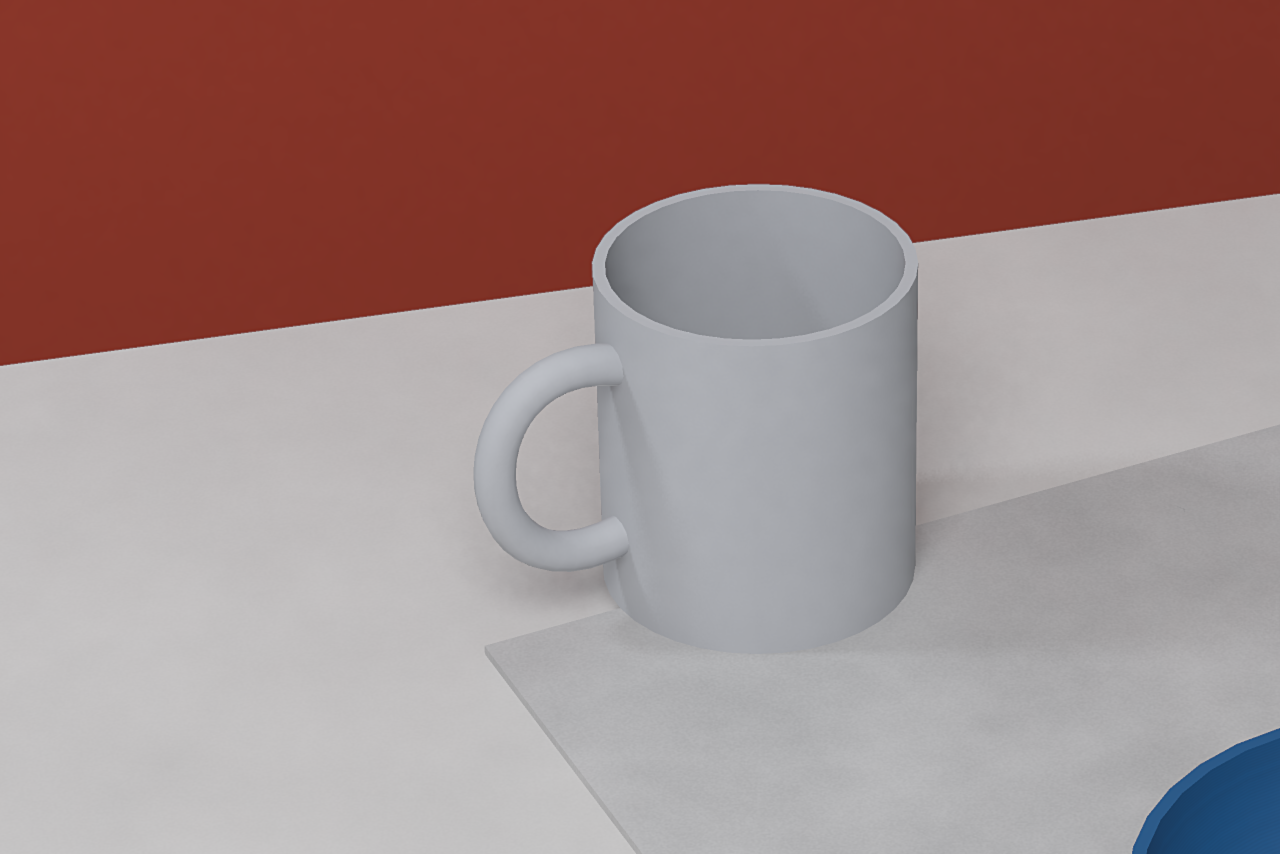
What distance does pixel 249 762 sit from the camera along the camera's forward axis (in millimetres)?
1015

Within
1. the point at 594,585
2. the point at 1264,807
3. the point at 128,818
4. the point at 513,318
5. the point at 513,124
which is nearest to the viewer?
the point at 1264,807

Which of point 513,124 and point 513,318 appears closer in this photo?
point 513,318

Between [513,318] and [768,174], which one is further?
[768,174]

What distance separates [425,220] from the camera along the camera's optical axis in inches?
56.33

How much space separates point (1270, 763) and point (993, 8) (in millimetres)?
545

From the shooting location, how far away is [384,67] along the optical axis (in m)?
1.398

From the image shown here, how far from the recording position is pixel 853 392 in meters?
1.012

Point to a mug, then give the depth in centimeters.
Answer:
[737, 434], 101.1 centimeters

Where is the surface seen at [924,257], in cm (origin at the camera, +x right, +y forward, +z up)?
(7.9, 120.8, 4.7)

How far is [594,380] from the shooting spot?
101.8 cm

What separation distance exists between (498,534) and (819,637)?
0.269 feet

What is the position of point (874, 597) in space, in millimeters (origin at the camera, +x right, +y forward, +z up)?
(56, 1048, -41)

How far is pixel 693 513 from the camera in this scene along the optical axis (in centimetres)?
102.6

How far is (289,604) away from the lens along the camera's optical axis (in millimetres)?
1070

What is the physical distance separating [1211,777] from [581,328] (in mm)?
307

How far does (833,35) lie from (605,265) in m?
0.412

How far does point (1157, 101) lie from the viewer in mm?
1470
